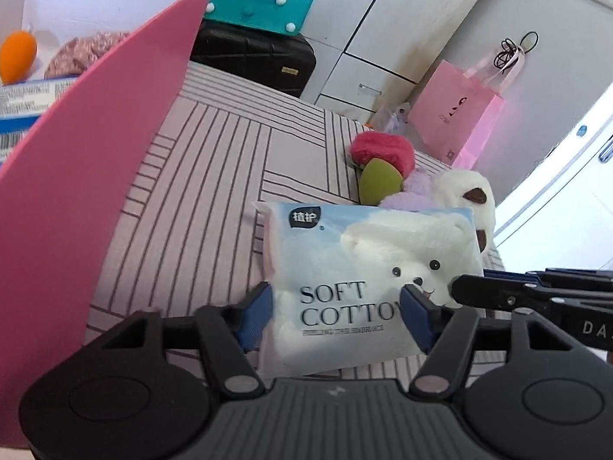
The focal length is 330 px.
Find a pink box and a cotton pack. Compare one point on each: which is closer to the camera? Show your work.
Pink box: pixel (94, 190), depth ≈ 9.9 cm
Cotton pack: pixel (368, 286), depth ≈ 16.0 cm
Comparison: 9.9 < 16.0
Closer to the camera: pink box
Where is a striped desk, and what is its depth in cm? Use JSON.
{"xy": [211, 190], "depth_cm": 20.3}
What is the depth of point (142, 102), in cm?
13.4
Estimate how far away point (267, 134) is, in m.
0.270
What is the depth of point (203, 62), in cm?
72.3
